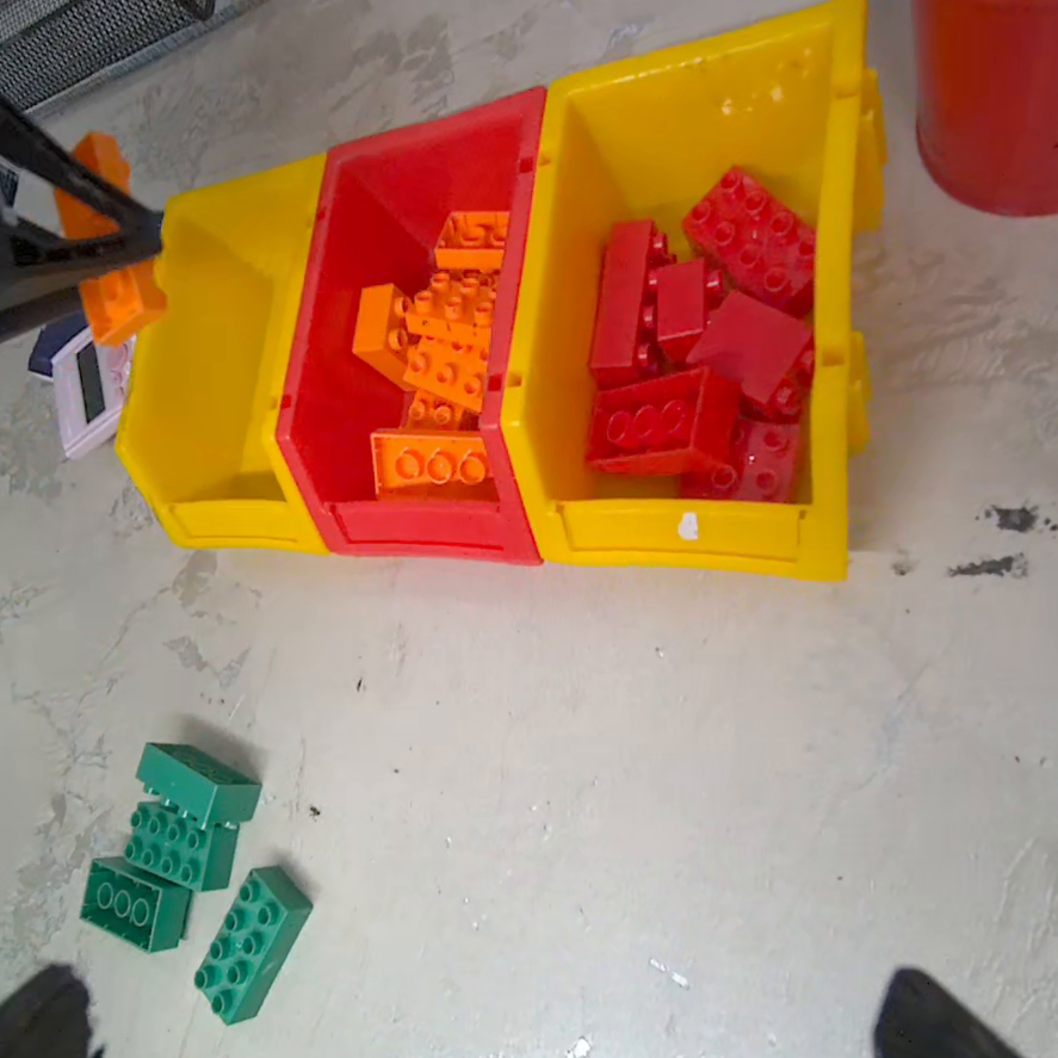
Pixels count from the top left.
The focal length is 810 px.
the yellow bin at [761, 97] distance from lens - 308mm
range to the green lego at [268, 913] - 392mm
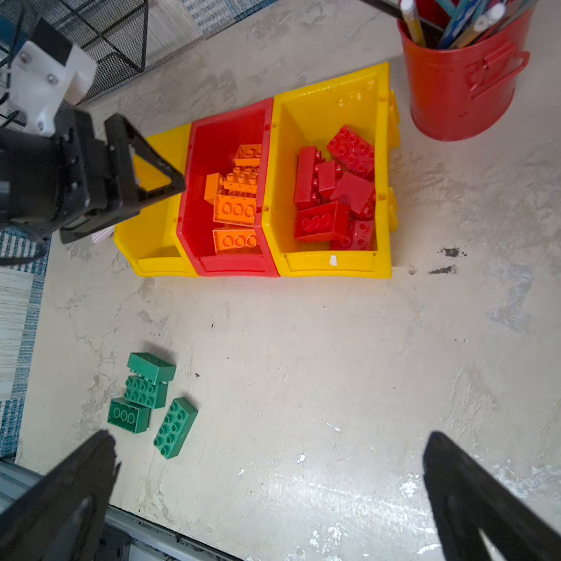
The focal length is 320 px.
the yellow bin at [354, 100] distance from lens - 324mm
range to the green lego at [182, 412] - 404mm
